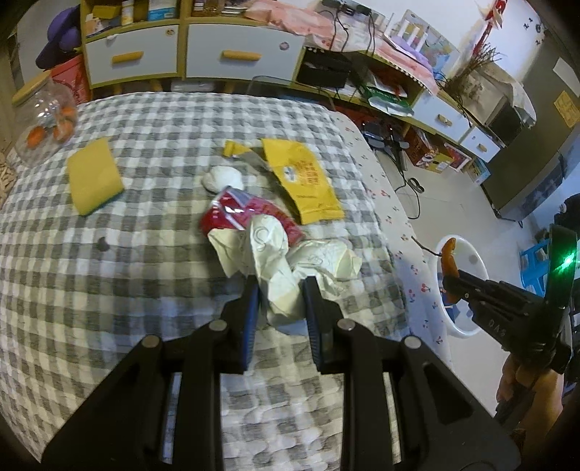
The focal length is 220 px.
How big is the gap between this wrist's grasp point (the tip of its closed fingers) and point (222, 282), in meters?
0.074

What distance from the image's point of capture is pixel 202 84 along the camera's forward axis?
2.027 ft

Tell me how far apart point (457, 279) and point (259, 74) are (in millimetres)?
738

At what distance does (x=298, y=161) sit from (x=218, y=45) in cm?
56.2

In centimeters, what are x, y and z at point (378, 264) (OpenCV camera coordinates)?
(10.9, 4.1, 23.0)

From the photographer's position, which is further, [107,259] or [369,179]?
[369,179]

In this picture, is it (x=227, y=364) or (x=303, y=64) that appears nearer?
(x=227, y=364)

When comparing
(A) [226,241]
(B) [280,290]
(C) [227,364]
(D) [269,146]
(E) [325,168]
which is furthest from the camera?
(E) [325,168]

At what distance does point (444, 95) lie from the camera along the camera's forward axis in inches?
26.29

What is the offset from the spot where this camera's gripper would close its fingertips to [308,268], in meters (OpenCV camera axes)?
(0.016, -0.012, -0.005)

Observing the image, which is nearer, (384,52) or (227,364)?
(227,364)

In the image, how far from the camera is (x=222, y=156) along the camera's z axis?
10.03 inches

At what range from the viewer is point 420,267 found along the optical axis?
0.824 feet

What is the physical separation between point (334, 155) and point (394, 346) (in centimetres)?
28.5

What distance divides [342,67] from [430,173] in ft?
2.434

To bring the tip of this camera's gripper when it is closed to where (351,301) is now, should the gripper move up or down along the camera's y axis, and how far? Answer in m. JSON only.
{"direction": "down", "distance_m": 0.036}

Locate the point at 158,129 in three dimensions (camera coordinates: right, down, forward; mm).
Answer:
(-169, -136, 253)

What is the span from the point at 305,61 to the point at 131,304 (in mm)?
793

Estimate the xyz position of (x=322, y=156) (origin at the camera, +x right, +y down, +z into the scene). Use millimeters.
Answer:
(58, -100, 298)

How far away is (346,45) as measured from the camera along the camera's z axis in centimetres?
51.8

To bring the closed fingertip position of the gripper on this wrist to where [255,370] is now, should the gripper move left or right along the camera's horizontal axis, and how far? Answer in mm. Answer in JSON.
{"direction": "left", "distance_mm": 20}

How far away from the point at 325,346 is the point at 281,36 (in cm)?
74.2

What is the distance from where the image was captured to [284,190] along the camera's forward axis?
0.250 metres

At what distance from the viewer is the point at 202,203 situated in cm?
21.8

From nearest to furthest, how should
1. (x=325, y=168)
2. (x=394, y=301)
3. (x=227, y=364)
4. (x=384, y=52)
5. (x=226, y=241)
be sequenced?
(x=227, y=364), (x=226, y=241), (x=394, y=301), (x=325, y=168), (x=384, y=52)

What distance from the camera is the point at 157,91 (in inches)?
23.79

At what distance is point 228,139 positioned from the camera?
27.2 centimetres
